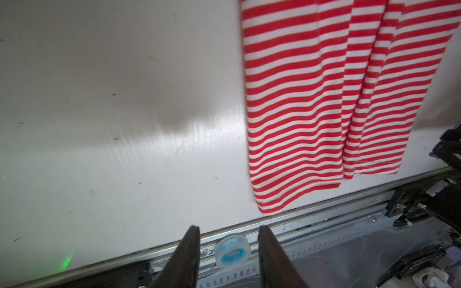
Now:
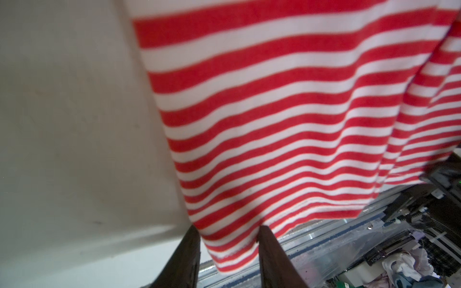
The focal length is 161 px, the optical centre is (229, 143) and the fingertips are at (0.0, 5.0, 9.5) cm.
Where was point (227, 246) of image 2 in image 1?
[268, 196]
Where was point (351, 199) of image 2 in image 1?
[331, 175]
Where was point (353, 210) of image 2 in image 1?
[334, 184]
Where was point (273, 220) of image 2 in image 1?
[290, 187]
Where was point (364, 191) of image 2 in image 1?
[338, 169]
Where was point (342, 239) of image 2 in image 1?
[349, 228]
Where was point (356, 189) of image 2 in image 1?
[331, 170]
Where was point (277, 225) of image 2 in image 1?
[293, 191]
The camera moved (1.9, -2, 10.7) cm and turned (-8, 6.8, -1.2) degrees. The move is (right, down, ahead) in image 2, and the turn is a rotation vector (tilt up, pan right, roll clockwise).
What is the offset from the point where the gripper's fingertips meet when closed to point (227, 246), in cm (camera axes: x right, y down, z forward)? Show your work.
Match in image 1: (268, 196)
Lens distortion: small
With the camera's turn undone = (268, 196) rotated by (8, -6.8, 1.2) degrees = (246, 172)
Shift in y = 172 − 246 = -74 px
Pixels from centre = 172 − 143 = 29 px
Depth = (focal length × move down − pixels from centre × move ahead) ÷ shift = (161 × (-2) − 29 × 10.7) ÷ (-74) = (-322 − 310.3) ÷ (-74) = -632.3 ÷ (-74) = 8.5 cm
Right of the camera ≈ -0.1 cm
Down from the camera ≈ 5.1 cm
Offset = (right, down, depth) − fingertips = (-0.1, 5.1, 8.5) − (0.0, 5.0, 9.5) = (-0.1, 0.1, -1.0) cm
Would closing now pinch that exact spot? yes
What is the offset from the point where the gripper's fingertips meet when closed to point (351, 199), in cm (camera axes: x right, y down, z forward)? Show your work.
Match in image 1: (331, 175)
Lens distortion: small
With the camera's turn undone = (331, 175) rotated by (8, -6.8, 1.2) degrees = (304, 153)
Shift in x = 304 − 351 = -47 px
Pixels from centre = 304 − 229 = 75 px
Depth = (focal length × move right − pixels from centre × move ahead) ÷ shift = (161 × 1.9 − 75 × 10.7) ÷ (-47) = (305.9 − 802.5) ÷ (-47) = -496.6 ÷ (-47) = 10.6 cm
Right of the camera ≈ 8.0 cm
Down from the camera ≈ 3.5 cm
Offset = (right, down, depth) − fingertips = (8.0, 3.5, 10.6) − (0.0, 5.0, 9.5) = (8.0, -1.5, 1.1) cm
Would closing now pinch that exact spot? no
